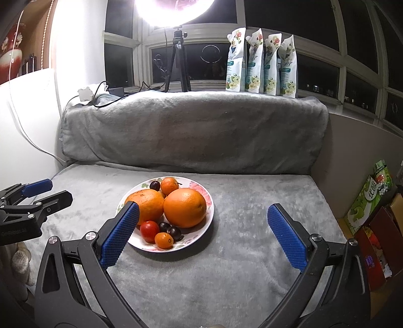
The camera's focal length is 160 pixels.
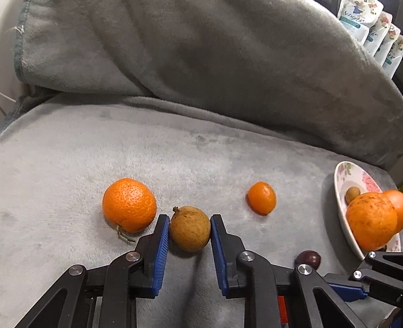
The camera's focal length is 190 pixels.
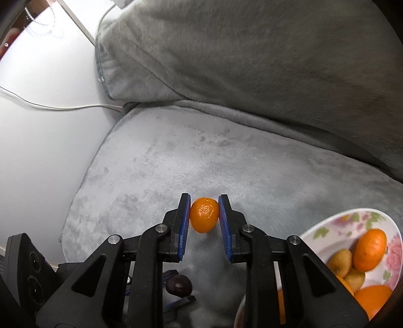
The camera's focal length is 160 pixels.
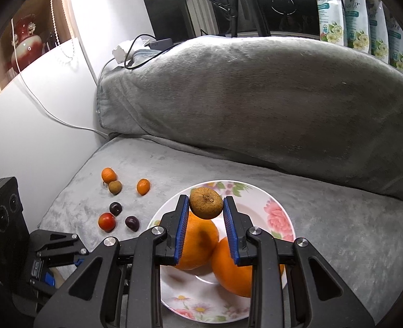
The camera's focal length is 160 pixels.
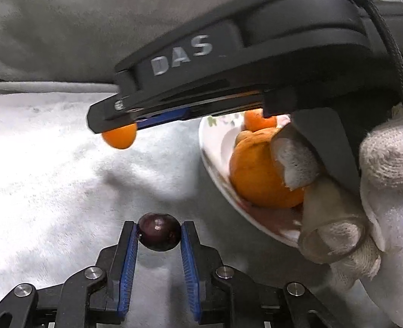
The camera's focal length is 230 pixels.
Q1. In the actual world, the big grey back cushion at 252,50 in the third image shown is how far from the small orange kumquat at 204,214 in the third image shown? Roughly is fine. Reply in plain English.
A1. I'd say 14 cm.

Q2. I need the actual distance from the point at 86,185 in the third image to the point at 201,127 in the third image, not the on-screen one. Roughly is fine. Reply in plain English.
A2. roughly 29 cm

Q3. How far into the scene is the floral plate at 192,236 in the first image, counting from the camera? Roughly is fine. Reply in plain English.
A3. I'd estimate 21 cm.

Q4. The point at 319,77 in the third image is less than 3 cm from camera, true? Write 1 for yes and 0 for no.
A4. 0

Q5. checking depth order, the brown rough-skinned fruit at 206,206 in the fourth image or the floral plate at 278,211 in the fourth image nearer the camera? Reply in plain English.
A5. Pretty sure it's the brown rough-skinned fruit.

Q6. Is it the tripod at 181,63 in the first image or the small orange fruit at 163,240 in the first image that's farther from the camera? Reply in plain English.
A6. The tripod is the more distant one.

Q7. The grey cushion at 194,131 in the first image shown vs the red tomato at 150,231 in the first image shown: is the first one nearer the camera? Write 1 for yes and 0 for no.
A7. 0

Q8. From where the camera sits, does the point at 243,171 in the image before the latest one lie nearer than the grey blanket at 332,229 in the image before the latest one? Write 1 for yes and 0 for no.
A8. 0

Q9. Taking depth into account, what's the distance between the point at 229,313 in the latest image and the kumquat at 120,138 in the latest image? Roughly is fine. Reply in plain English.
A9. 12 cm or so.

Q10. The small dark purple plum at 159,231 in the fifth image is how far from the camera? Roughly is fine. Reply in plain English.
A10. That's 11 cm.

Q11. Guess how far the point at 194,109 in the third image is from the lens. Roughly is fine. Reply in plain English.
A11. Roughly 24 cm from the viewpoint.

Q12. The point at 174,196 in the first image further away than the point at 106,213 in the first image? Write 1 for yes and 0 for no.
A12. 0

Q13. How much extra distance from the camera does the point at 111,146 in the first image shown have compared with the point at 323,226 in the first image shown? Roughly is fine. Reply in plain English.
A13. Depth difference is 19 cm.

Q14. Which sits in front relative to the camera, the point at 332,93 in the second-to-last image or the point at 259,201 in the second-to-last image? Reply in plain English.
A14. The point at 332,93 in the second-to-last image is closer.

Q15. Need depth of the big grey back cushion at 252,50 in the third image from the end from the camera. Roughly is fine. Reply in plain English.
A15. Close to 10 cm.

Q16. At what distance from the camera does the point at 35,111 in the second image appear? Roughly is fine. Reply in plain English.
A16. Depth: 16 cm.

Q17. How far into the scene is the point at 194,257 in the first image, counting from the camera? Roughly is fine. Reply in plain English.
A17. Approximately 20 cm.

